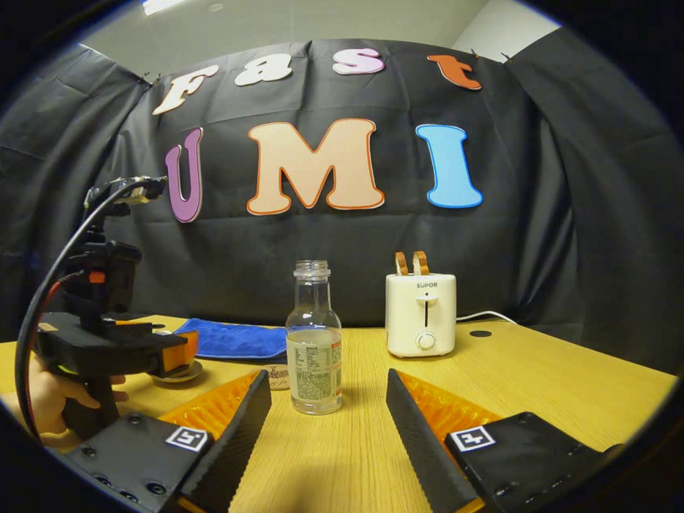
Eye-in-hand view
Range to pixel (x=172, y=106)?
around 0.684 metres
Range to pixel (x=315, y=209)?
around 0.649 metres
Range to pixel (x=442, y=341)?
around 0.414 metres
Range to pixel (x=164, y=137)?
around 0.675 metres
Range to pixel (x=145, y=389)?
around 0.229 metres
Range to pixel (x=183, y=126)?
around 0.671 metres
